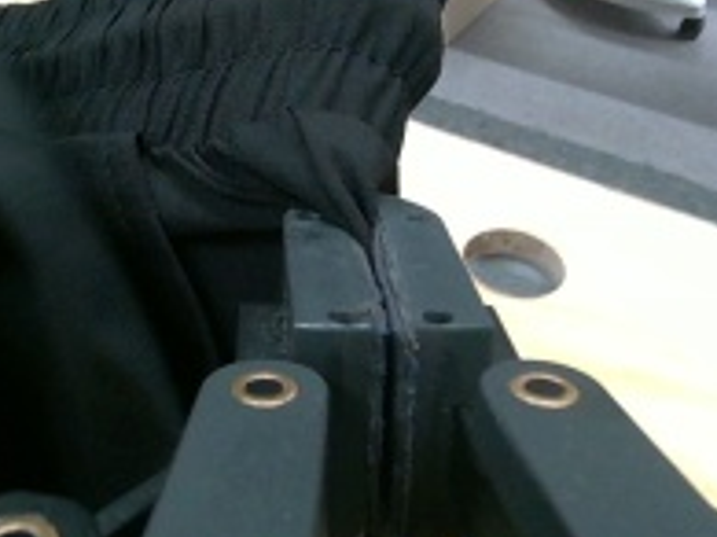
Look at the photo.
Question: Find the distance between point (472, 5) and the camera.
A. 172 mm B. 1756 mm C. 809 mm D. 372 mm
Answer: B. 1756 mm

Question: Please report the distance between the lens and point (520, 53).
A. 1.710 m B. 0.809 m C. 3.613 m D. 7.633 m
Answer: A. 1.710 m

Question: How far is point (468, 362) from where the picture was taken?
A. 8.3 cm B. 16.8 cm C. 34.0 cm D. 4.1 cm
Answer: A. 8.3 cm

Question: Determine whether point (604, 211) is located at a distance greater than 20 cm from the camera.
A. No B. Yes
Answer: B. Yes

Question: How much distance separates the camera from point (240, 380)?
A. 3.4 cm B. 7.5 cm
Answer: B. 7.5 cm

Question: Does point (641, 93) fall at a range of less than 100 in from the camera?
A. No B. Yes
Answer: B. Yes

